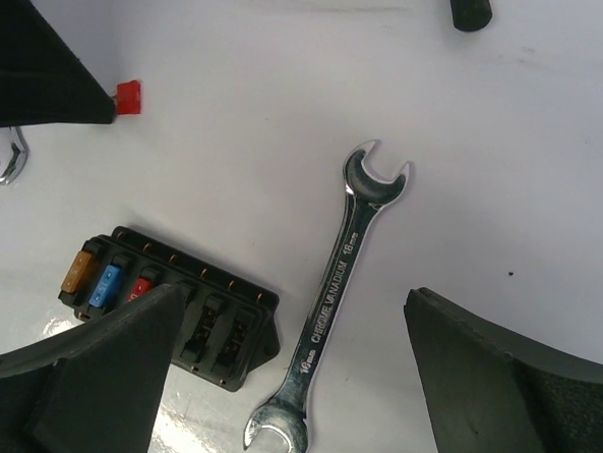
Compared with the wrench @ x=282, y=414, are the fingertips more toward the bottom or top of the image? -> Top
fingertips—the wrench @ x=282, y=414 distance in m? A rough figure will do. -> Approx. 0.08 m
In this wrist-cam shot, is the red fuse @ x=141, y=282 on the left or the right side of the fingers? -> Left
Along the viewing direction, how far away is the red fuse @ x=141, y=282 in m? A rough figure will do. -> Approx. 0.18 m
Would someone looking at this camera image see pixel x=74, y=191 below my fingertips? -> No
